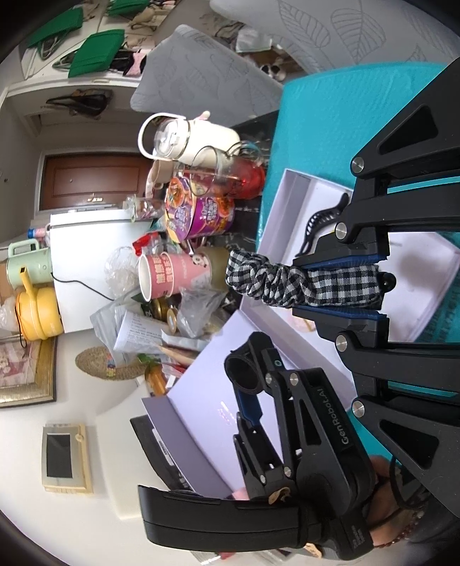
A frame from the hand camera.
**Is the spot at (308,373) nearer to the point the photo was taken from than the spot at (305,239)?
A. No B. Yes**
B

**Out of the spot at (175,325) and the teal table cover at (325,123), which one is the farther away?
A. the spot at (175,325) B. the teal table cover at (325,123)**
A

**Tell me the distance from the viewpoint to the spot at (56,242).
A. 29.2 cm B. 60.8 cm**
B

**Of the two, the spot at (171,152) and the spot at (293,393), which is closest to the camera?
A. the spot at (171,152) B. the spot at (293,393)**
B

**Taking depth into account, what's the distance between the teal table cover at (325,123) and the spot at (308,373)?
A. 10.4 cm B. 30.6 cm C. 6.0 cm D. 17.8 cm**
B

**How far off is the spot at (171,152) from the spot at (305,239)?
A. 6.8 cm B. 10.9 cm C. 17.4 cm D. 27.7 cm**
D

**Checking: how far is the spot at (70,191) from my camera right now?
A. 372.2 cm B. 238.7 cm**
B

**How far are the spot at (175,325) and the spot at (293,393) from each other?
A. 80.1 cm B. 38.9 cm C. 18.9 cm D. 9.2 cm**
B

